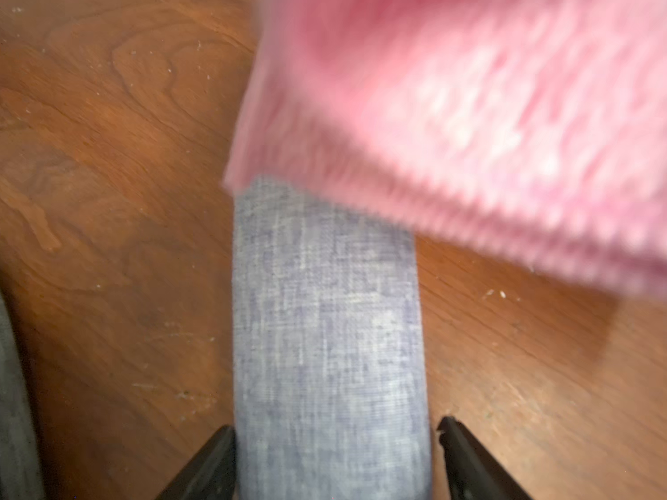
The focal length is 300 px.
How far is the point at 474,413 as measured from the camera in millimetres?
103

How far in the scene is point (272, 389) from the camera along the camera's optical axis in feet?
0.27

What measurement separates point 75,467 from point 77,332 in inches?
1.85

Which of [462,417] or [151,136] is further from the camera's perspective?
[151,136]

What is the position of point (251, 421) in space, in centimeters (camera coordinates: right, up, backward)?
(-2.3, -4.5, -8.3)

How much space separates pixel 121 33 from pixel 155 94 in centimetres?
4.2

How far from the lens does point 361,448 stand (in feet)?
0.25

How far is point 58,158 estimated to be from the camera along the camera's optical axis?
14.7 cm

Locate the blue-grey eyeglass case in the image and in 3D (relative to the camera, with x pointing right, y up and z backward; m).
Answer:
[325, 312], at (-0.002, -0.016, -0.083)

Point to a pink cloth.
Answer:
[501,126]

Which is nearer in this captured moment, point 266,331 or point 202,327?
point 266,331

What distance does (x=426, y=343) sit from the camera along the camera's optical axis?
109 mm

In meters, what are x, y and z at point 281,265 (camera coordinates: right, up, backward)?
(-0.015, -0.004, -0.087)

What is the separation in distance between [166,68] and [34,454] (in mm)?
157

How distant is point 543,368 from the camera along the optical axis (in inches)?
4.08

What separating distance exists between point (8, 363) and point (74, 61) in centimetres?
13.9

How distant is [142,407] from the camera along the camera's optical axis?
0.12 meters

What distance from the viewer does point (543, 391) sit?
0.10 m

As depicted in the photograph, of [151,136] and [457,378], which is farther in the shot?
[151,136]
